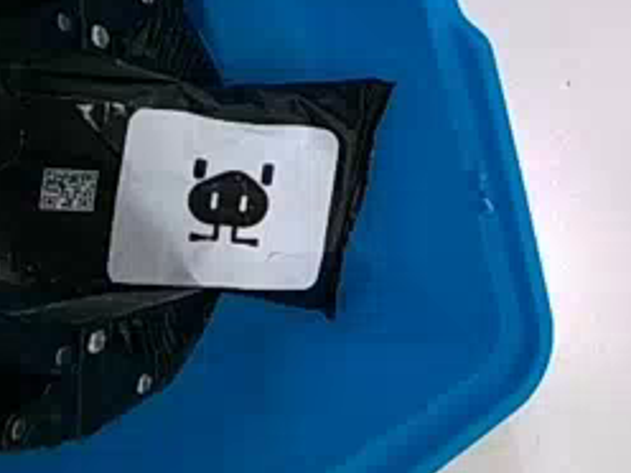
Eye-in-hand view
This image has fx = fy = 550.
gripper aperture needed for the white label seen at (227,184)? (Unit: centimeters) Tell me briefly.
Around 6.0 cm, I'd say.
